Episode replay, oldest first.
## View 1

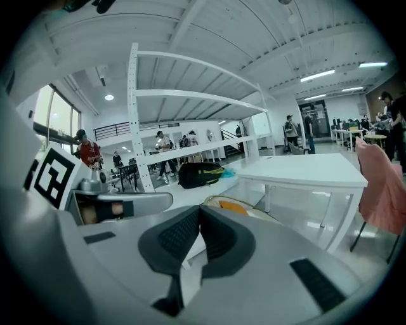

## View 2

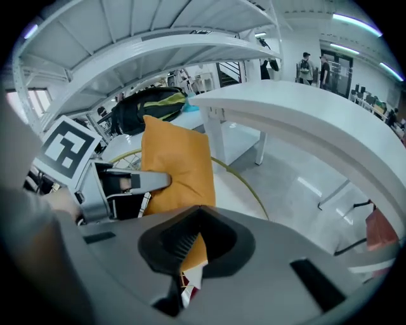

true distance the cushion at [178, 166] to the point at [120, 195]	10.1 centimetres.
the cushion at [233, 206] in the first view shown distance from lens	58.2 centimetres.
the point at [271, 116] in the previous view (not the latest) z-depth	387.7 centimetres.
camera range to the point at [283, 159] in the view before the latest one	72.1 centimetres.
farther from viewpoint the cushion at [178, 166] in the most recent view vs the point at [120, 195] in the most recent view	The cushion at [178, 166] in the most recent view.
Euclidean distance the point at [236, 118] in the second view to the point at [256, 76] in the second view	154.7 centimetres.
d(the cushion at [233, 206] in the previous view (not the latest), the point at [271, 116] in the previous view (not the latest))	516.6 centimetres.
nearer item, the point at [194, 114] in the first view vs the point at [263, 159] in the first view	The point at [263, 159] in the first view.
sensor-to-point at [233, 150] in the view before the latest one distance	463.3 centimetres.
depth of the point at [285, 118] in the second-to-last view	337.1 centimetres.
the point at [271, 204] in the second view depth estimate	64.7 centimetres.
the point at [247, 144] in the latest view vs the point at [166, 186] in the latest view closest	The point at [166, 186] in the latest view.
